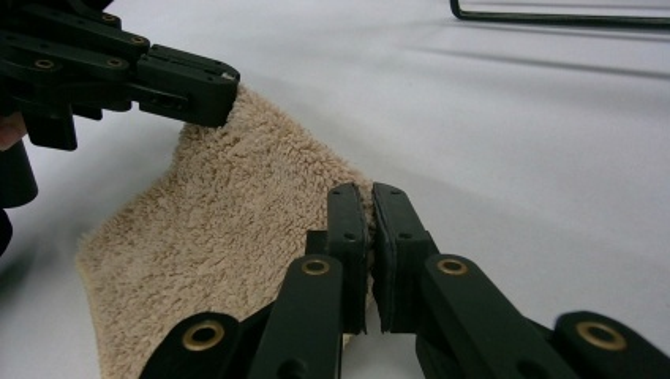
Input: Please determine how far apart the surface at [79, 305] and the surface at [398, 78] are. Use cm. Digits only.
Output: 20.6
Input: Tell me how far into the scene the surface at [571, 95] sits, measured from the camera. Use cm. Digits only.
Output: 13.7
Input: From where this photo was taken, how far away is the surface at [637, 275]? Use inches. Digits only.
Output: 3.9
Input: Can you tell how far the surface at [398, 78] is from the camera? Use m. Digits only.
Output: 0.178
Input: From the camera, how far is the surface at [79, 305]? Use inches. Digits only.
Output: 7.1
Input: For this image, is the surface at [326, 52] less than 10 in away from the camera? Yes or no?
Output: yes
